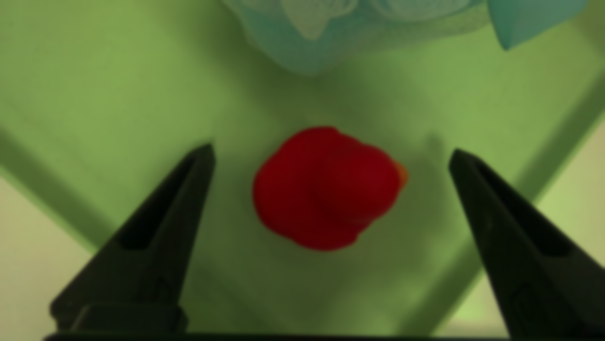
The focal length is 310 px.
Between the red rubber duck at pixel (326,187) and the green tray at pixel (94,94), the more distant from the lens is the green tray.
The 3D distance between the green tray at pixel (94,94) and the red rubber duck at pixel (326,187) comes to 10.1 cm.
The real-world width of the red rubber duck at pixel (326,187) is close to 4.5 cm.
